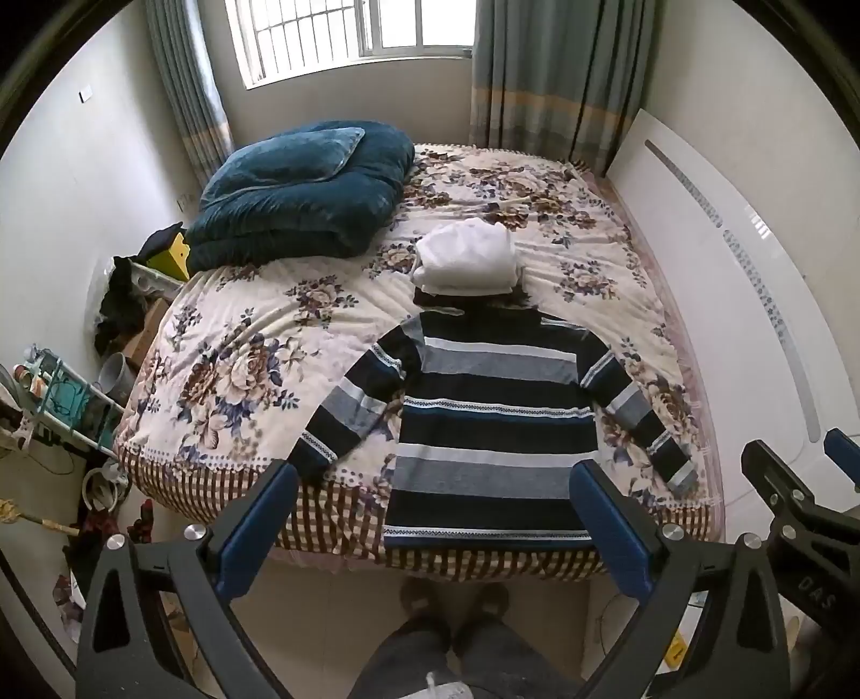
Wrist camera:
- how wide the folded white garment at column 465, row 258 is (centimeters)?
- That'd be about 26 centimeters.
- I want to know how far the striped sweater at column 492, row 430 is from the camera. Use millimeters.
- Roughly 694 millimeters from the viewpoint.
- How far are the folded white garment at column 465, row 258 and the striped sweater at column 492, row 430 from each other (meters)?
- I get 0.42 meters.
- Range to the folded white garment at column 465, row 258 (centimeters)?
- Close to 79 centimeters.
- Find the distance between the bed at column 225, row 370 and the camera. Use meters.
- Approximately 0.77 meters.
